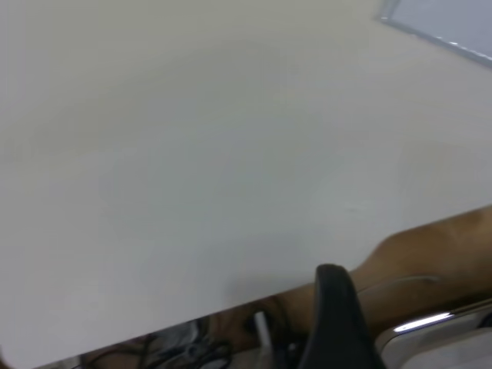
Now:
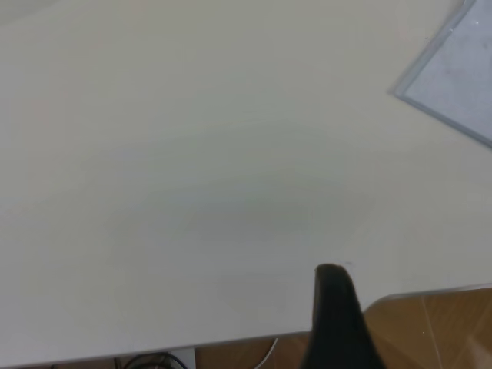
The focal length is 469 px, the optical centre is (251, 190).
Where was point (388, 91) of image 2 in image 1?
[373, 17]
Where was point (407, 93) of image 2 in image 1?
[393, 17]
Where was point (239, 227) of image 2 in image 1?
[248, 195]
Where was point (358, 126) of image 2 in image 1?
[346, 64]
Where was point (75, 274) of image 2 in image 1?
[111, 266]
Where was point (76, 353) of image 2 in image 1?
[133, 333]
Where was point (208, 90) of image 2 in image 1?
[186, 52]
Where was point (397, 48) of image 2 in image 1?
out of view
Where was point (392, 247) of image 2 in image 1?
[394, 186]
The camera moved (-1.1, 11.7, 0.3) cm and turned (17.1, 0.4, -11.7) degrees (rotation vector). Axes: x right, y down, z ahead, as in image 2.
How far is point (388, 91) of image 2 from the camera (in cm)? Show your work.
Match in image 1: (373, 17)
Lens distortion: small
Without the rotation = (373, 17) rotated by (-17.1, -0.4, 11.7) degrees = (380, 189)
Shift in y = 189 - 91 = 98 px
Pixels from centre = 189 - 190 = -1 px
Depth = (focal length · move down - pixels from centre · move ahead) / shift = (469 · 11.7 - (-1) · 0.3) / 98 = (5487.3 - (-0.3)) / 98 = 5487.6 / 98 = 56.0 cm
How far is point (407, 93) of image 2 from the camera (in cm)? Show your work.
Match in image 1: (393, 17)
Lens distortion: small
Without the rotation = (393, 17) rotated by (-17.1, -0.4, 11.7) degrees = (399, 193)
Shift in y = 193 - 93 = 100 px
Pixels from centre = 193 - 190 = 3 px
Depth = (focal length · move down - pixels from centre · move ahead) / shift = (469 · 11.7 - 3 · 0.3) / 100 = (5487.3 - 0.9) / 100 = 5486.4 / 100 = 54.9 cm
